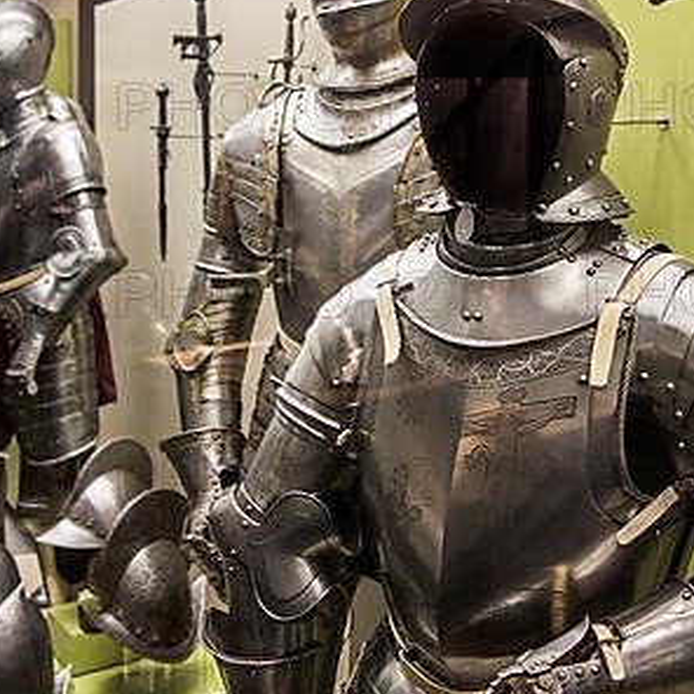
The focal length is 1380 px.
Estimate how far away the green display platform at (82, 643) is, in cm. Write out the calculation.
Endpoints: (47, 608), (112, 667)
Physical span ≈ 19.9 cm
Span in pixels = √((112 - 47)² + (667 - 608)²) = 88 px
Distance from the camera = focal length × physical span / span in pixels = 1380 × 19.9 / 88 = 312.1 cm
